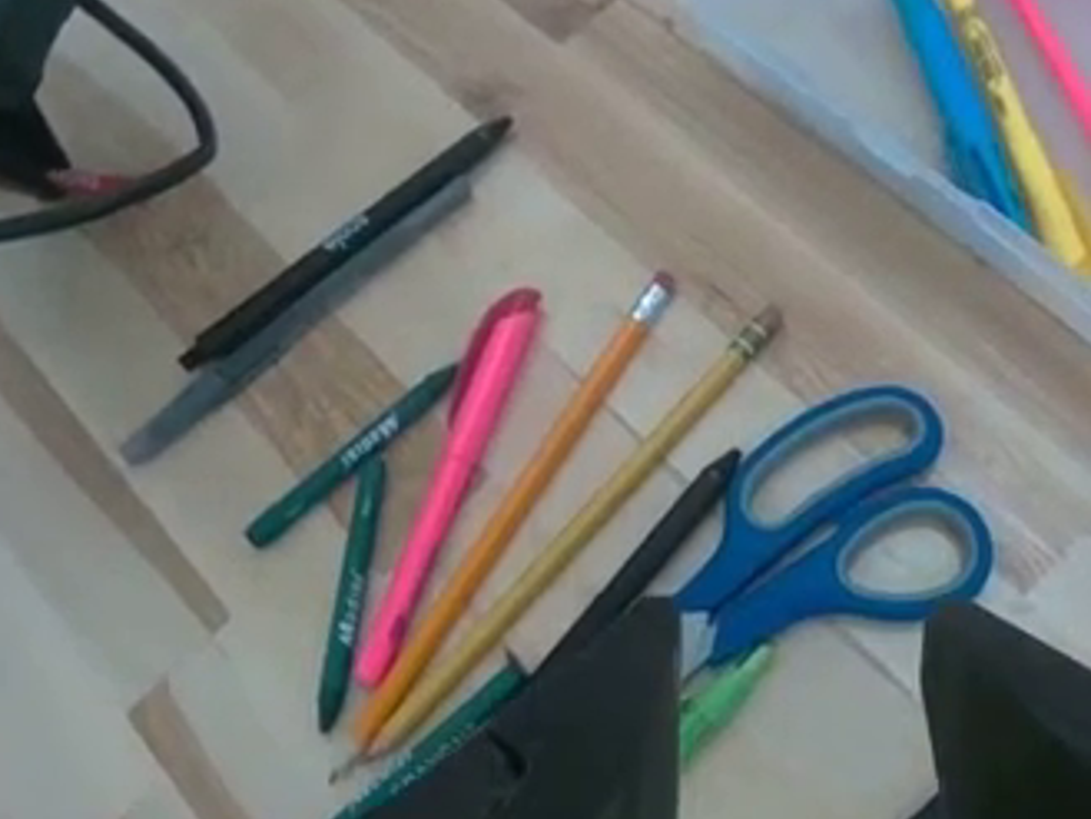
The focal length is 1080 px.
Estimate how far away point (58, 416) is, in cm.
37.8
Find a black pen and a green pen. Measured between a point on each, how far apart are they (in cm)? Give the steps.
Black pen: pixel (343, 247), depth ~ 38.0 cm
Green pen: pixel (270, 528), depth ~ 34.9 cm
Offset across the image ~ 9.9 cm
Depth offset = 38.0 - 34.9 = 3.1 cm
Distance = sqrt(offset across the image**2 + depth offset**2) = sqrt(9.9**2 + 3.1**2) = 10.4 cm
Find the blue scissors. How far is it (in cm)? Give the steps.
Position in the image: (761, 585)
Opposite edges: (790, 421), (838, 614)
Size in the image = sqrt((838 - 790)**2 + (614 - 421)**2) = 199 px
Real size ~ 6.2 cm
Depth = focal length * real size / size in the image = 1080 * 6.2 / 199 = 33.6 cm
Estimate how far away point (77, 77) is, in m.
0.433
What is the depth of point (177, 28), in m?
0.436
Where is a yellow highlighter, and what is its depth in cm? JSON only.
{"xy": [1056, 203], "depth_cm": 34.5}
